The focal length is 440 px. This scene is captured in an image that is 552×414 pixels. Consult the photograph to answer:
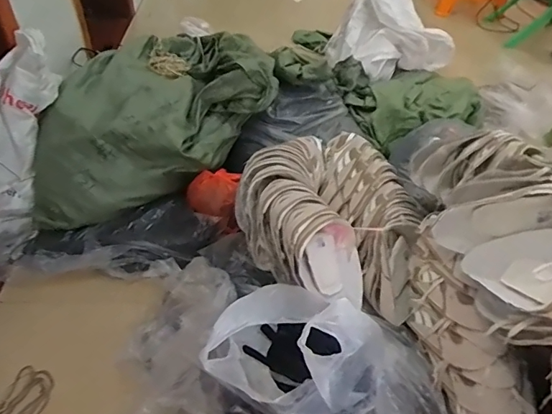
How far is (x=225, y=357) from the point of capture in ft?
2.415

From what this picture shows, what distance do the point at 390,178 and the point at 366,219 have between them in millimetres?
123

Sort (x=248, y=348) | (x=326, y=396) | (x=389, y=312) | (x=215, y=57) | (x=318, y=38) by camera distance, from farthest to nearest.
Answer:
(x=318, y=38)
(x=215, y=57)
(x=389, y=312)
(x=248, y=348)
(x=326, y=396)

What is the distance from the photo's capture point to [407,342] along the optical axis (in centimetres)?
91.7

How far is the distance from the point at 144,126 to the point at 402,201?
2.275 ft

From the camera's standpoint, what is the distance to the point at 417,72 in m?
1.954

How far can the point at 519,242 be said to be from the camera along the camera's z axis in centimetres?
79.1

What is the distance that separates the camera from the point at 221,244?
113.8cm

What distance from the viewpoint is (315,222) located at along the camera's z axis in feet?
2.963

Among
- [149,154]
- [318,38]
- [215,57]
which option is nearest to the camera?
[149,154]

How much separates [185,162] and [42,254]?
1.539 feet

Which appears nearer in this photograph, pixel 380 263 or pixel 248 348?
pixel 248 348

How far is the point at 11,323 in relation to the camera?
3.436 ft

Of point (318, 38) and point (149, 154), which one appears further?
point (318, 38)

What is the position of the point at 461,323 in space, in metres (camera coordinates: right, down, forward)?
(0.337, 0.213, 0.822)

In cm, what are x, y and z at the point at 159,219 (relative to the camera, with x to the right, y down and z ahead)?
(-34.7, 3.7, 127.1)

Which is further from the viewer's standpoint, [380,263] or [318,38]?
[318,38]

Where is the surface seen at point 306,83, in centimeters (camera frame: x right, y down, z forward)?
(10.3, -42.2, 150.3)

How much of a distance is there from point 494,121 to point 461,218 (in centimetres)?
121.7

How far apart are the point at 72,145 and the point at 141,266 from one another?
41.3cm

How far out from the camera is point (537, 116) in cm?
176.3

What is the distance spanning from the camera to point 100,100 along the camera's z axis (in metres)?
1.329

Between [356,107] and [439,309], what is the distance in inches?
35.98
